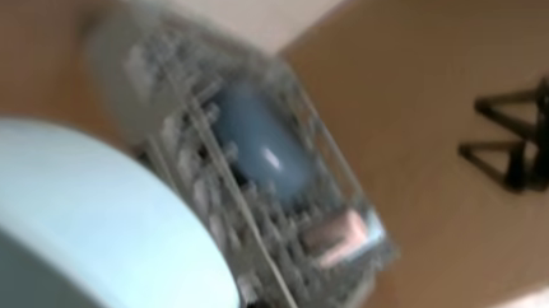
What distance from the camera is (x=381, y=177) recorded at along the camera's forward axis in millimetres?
1043

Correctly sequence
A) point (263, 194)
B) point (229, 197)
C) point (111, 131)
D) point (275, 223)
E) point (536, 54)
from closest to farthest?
1. point (229, 197)
2. point (111, 131)
3. point (263, 194)
4. point (275, 223)
5. point (536, 54)

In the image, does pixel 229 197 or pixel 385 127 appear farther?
pixel 385 127

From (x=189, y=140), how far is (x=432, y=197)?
2.419 ft

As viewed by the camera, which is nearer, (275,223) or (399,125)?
(275,223)

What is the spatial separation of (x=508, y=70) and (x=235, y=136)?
2.308 feet

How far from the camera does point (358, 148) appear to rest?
3.476 feet

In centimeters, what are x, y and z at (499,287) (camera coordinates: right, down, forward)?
(51.2, 30.5, 96.6)

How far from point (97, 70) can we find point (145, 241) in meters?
0.474

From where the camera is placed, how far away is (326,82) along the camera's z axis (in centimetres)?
107.8

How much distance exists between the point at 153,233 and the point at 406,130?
3.313ft

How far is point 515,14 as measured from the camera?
0.927 m

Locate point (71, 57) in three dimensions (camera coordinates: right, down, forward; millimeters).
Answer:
(-245, -116, 487)

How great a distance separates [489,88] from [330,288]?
58.6 cm

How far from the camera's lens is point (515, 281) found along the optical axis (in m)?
0.955

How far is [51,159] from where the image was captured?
0.061 m

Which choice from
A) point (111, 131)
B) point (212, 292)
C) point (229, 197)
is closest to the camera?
point (212, 292)

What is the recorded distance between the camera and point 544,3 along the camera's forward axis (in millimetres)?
910

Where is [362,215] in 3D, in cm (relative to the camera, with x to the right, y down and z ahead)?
(16.9, 12.1, 81.5)

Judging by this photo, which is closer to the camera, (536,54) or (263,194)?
(263,194)

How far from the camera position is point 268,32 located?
101.8 centimetres

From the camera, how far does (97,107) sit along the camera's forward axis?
1.563 ft

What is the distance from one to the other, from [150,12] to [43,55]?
14.3 cm
